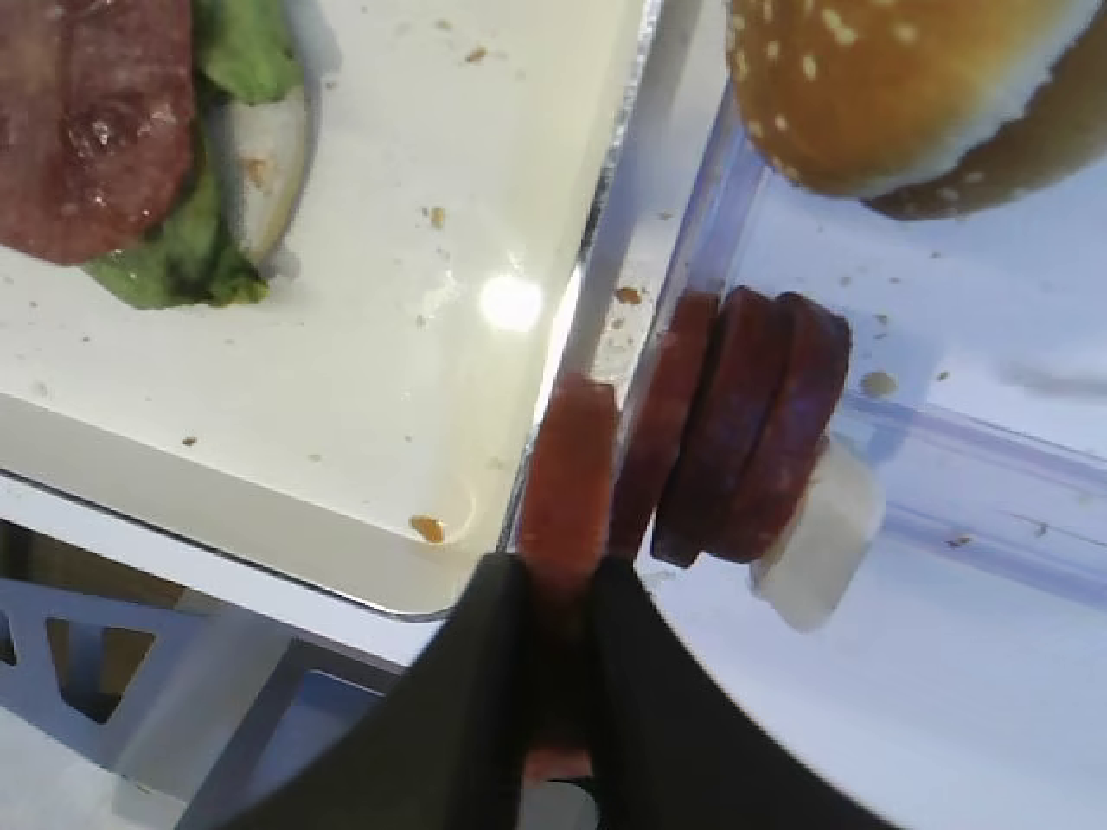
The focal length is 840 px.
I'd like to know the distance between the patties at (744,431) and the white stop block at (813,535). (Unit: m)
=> 0.029 m
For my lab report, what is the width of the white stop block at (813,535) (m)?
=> 0.016 m
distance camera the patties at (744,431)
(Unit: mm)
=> 160 mm
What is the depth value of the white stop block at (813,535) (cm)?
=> 17.1 cm
